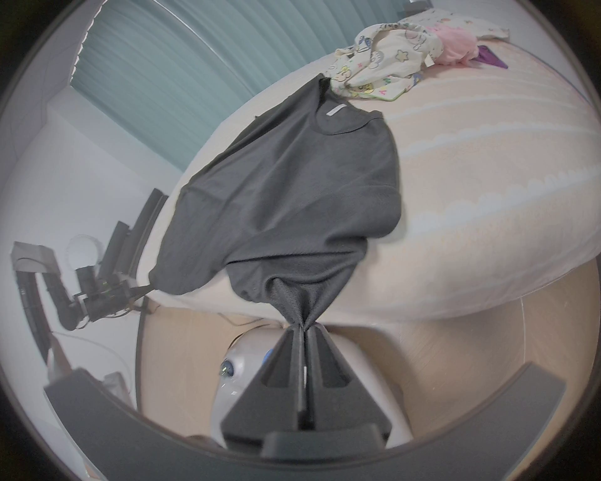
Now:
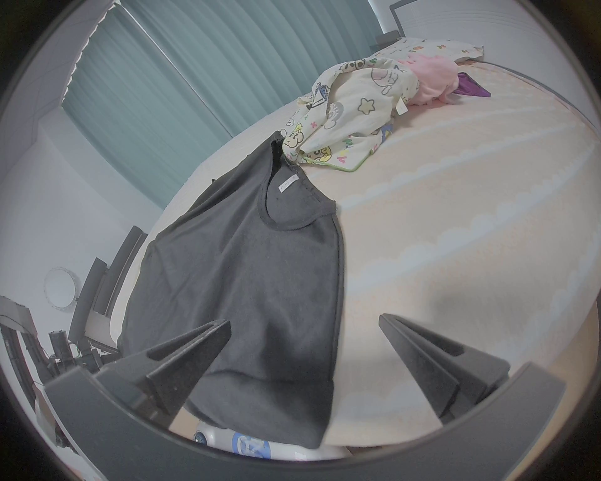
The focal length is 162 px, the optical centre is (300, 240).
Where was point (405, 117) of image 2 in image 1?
[432, 70]
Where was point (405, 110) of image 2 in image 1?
[432, 63]
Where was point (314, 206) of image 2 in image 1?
[364, 119]
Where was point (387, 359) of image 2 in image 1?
[437, 190]
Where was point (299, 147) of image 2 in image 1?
[346, 82]
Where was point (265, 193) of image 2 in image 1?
[314, 118]
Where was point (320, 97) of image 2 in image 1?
[364, 46]
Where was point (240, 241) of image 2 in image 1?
[298, 146]
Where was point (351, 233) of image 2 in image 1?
[396, 130]
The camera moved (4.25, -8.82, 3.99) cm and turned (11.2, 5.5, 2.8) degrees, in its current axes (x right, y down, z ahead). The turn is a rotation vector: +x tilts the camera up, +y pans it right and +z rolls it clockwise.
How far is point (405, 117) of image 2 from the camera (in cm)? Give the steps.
Match in image 1: (432, 70)
Lens distortion: too large to triangulate
Depth ≈ 19.0 cm
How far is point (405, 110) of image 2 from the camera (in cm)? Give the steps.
Match in image 1: (432, 63)
Lens distortion: too large to triangulate
Depth ≈ 14.9 cm
